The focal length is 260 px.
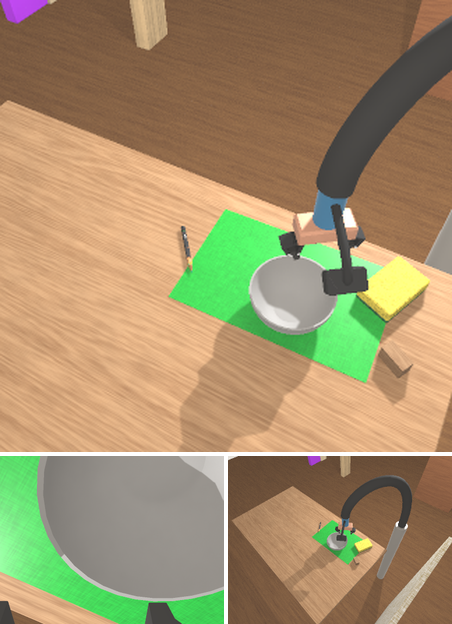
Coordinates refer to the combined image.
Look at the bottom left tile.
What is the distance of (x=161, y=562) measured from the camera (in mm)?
190

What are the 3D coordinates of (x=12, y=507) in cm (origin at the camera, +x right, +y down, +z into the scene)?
(-7.4, -2.4, 19.2)

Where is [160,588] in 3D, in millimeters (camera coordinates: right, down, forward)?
(33, 33, 177)

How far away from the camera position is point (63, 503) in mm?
153

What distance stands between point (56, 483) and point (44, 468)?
0.085 ft

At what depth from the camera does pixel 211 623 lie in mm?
288

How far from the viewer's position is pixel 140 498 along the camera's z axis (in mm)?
190

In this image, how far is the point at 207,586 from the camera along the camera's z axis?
17.3 cm

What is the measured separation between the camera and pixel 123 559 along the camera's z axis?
185 mm

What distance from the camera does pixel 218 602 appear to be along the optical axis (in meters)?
0.267

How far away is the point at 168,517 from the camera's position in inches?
7.75
